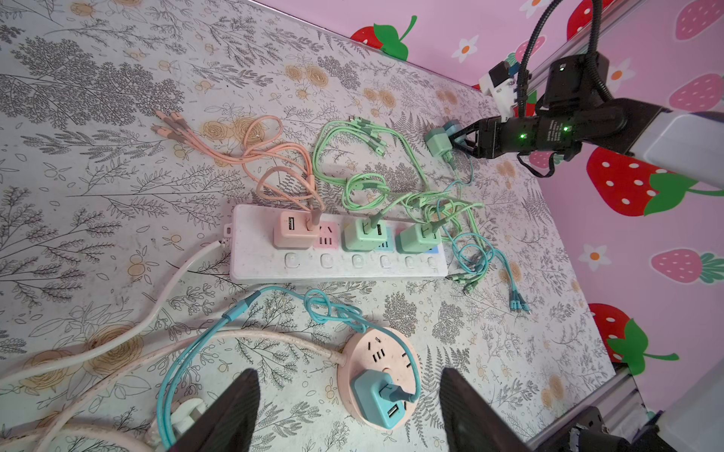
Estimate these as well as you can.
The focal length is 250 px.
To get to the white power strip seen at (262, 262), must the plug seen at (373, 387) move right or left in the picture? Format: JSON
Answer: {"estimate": "left"}
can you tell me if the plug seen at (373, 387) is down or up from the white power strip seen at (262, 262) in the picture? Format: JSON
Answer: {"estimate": "down"}
